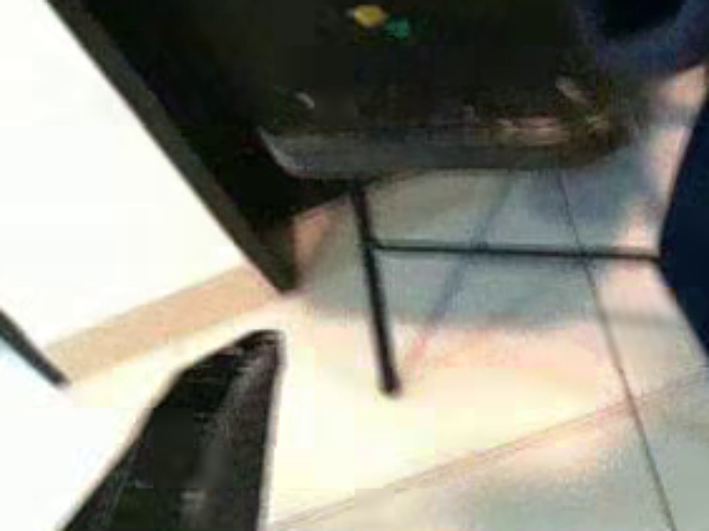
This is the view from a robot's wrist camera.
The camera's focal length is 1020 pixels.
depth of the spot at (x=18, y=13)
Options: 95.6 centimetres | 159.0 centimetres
95.6 centimetres
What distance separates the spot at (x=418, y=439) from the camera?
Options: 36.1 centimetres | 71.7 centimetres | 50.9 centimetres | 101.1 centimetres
101.1 centimetres
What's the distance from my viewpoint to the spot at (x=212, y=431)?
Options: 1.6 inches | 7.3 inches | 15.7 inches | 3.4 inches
3.4 inches
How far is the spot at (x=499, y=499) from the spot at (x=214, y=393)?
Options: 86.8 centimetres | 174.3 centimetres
86.8 centimetres
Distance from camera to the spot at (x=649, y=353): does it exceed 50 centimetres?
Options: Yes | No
Yes
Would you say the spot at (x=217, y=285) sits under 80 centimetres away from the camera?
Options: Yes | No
No
